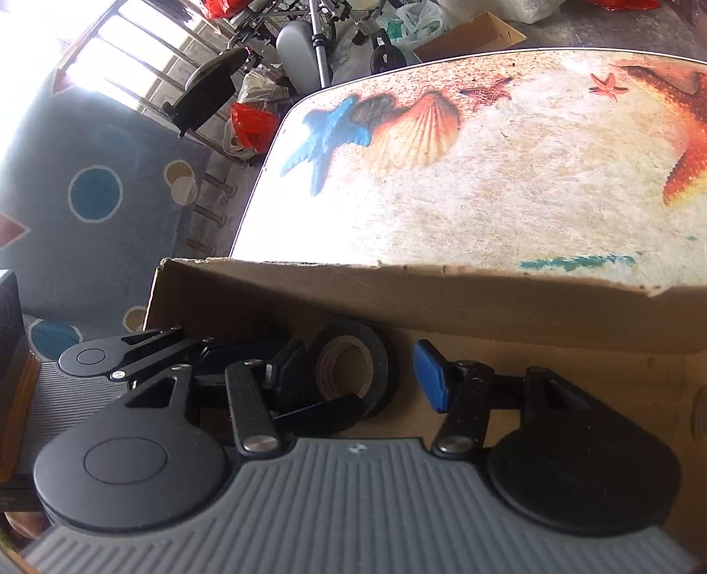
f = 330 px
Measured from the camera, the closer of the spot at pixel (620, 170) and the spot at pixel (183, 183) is the spot at pixel (620, 170).
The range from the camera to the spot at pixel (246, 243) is 33.6 centimetres.
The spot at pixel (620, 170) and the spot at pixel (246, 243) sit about 33.8 centimetres from each other.
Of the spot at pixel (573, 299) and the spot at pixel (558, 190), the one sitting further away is the spot at pixel (558, 190).
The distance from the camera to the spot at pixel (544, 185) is 18.1 centimetres.
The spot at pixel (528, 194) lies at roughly 18.5 centimetres from the camera.
